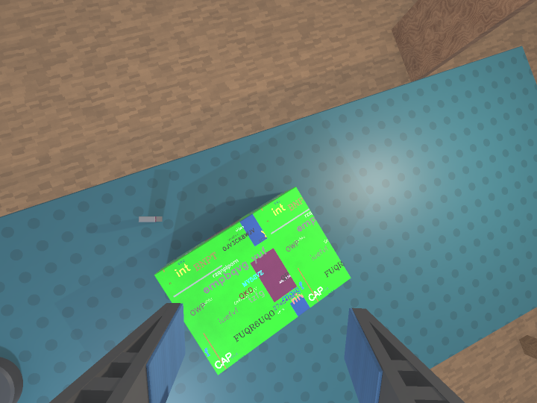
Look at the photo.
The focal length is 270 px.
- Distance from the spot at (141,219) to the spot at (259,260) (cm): 18.2
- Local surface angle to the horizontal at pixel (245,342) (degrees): 0
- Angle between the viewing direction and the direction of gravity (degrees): 11
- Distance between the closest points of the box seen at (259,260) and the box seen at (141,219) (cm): 6.4
